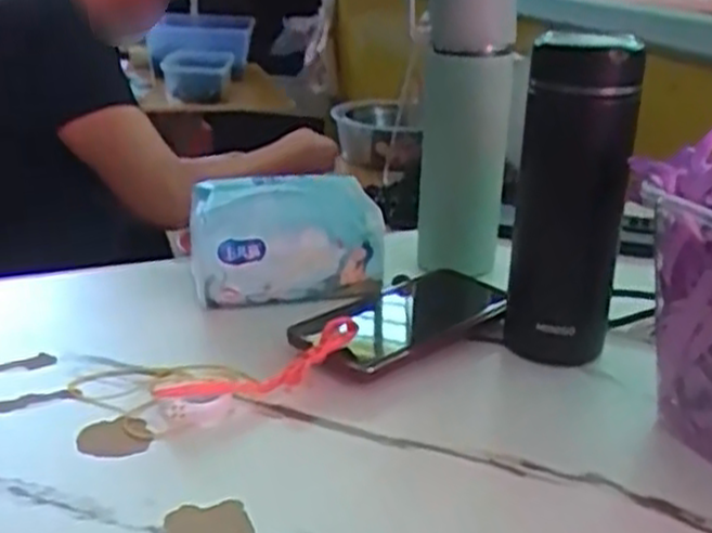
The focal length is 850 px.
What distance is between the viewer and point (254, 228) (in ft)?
2.064

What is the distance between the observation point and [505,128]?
692 millimetres

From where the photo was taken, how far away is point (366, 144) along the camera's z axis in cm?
153.6

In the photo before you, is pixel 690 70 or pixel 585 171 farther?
pixel 690 70

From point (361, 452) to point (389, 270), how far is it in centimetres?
22.1

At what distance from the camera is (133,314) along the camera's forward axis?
68.3cm

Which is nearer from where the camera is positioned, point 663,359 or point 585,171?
point 663,359

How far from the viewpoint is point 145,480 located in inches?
17.69

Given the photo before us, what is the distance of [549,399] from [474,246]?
0.203 m

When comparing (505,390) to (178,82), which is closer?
(505,390)

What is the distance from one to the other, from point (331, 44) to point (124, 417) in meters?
1.992

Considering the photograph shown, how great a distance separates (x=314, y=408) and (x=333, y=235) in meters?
0.172

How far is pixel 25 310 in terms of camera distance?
2.175 feet

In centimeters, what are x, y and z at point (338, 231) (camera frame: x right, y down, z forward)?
(-1.3, -2.7, 65.4)

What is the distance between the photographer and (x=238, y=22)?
2.615 m

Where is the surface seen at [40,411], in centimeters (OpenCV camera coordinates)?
(-19.0, 8.7, 50.8)

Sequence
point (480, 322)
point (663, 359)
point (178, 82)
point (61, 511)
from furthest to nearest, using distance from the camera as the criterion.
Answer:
point (178, 82) → point (480, 322) → point (663, 359) → point (61, 511)

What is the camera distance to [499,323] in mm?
608

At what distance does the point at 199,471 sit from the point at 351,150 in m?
1.128

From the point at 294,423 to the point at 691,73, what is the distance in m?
0.873

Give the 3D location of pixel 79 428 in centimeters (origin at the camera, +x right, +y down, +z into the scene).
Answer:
(-16.2, 9.5, 49.4)

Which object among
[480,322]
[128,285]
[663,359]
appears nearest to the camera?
[663,359]

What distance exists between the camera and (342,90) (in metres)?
2.459
